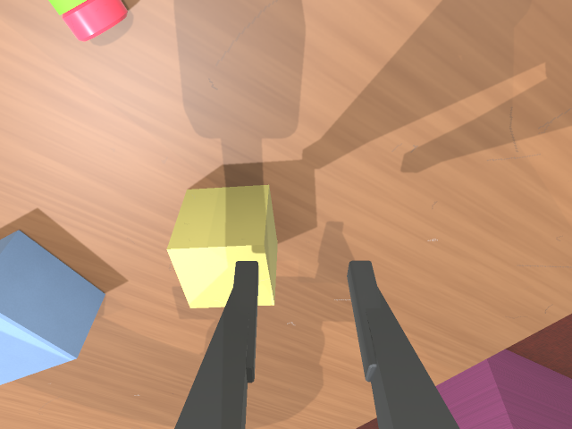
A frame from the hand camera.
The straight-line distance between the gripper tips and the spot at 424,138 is 7.1 cm.
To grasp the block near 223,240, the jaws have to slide left.
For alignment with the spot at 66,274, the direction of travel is left.
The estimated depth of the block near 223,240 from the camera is 15.2 cm.
